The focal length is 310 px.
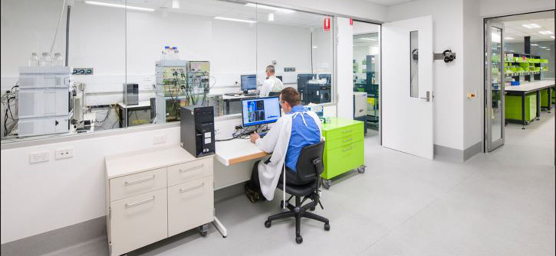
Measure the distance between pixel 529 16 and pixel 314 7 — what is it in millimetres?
3200

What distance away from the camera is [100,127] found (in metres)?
2.80

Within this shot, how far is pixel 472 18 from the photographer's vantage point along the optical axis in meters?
4.49

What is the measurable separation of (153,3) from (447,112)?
4.72 m

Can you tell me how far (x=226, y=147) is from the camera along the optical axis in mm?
2910

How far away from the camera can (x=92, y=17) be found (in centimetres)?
461

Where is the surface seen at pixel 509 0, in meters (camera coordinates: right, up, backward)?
(3.26, 1.80, -4.38)

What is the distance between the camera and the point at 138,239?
7.55ft

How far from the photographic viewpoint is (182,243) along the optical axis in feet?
8.39

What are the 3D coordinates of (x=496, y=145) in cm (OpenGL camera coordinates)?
(365, -30, -520)

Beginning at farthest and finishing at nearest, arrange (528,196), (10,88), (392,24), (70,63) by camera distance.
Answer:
(392,24), (70,63), (528,196), (10,88)

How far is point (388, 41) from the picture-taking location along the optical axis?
16.7 feet

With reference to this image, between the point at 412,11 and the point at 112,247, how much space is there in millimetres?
4981

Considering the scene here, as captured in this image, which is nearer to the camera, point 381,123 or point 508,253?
point 508,253

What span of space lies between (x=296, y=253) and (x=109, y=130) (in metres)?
1.87

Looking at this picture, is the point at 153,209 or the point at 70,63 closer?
the point at 153,209

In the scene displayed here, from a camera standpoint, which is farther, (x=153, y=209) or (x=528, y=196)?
(x=528, y=196)

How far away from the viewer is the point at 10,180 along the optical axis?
183 cm

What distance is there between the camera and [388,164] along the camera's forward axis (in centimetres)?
450

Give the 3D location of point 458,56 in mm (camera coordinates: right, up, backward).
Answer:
(2529, 999, -4371)

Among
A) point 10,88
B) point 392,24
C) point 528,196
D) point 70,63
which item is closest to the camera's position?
point 10,88

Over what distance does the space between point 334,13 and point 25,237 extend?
4069 mm

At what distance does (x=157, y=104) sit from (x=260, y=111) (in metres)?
1.07
